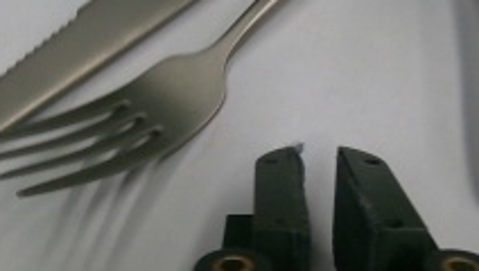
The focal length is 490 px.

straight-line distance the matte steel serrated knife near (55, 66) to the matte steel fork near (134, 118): 1 inch
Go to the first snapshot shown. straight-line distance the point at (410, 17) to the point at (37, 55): 4 inches
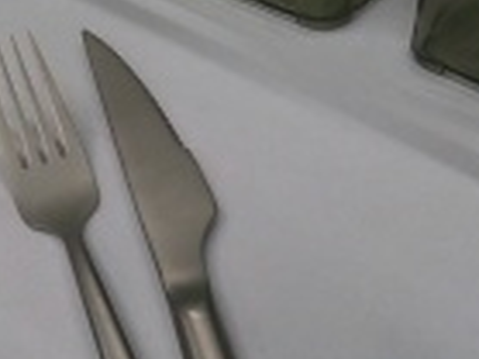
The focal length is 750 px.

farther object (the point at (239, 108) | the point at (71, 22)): the point at (71, 22)
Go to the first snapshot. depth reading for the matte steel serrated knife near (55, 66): 5 inches
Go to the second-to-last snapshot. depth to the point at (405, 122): 5 inches
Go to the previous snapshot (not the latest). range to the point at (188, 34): 6 inches
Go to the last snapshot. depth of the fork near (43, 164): 9 inches
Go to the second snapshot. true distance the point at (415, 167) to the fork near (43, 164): 4 inches
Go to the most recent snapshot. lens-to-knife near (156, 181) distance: 8 inches
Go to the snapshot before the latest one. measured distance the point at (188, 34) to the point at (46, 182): 2 inches
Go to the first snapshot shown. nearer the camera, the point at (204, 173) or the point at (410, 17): the point at (204, 173)
